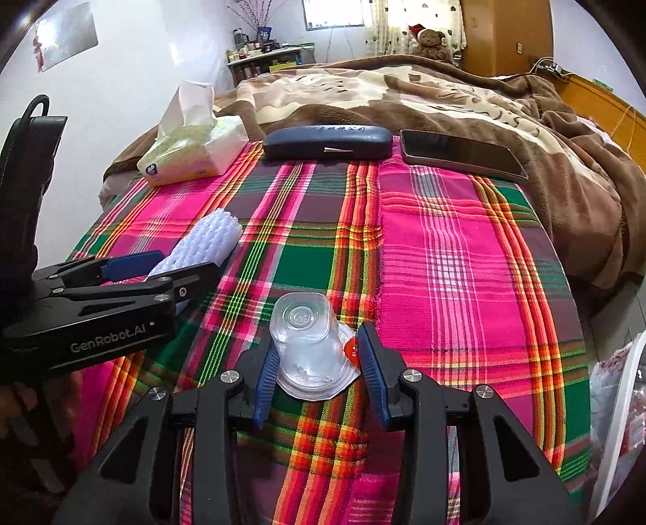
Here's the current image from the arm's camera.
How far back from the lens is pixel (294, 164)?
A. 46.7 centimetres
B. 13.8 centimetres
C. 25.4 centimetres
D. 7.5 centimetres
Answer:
C.
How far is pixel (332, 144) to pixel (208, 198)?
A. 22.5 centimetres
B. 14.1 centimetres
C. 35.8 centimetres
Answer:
B.
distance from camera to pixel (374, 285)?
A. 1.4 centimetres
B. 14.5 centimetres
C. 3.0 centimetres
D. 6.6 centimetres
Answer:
B.
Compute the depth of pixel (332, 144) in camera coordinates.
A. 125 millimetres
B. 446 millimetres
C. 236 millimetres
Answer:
C.
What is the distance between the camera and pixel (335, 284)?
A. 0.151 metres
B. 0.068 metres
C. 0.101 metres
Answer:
A.
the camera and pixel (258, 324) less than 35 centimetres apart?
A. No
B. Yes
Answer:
B.
